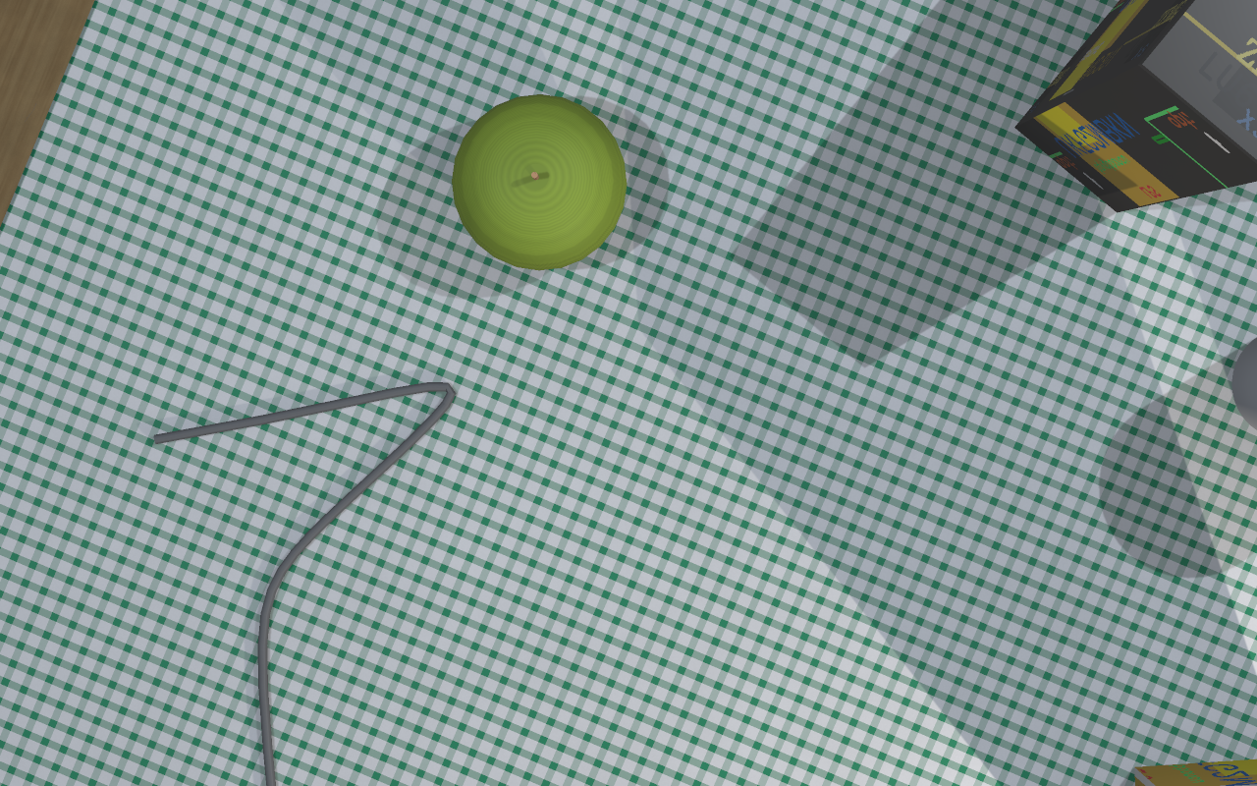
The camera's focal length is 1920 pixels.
[request] Tell me how far into the scene the surface at 1188,143 sits, measured from the camera. Answer in a sentence.
[reply] I'd estimate 66.7 centimetres.
[request] distance from the surface at 1044,11 to the surface at 755,754? Tell me briefly.
[reply] About 34.8 centimetres, straight-line.
[request] What's the distance to the surface at 293,416 from the camera position? Answer in a sentence.
[reply] Its depth is about 83.5 centimetres.
[request] I want to know how far the surface at 964,520 is from the surface at 148,223. Answer in a sentence.
[reply] I get 38.0 centimetres.
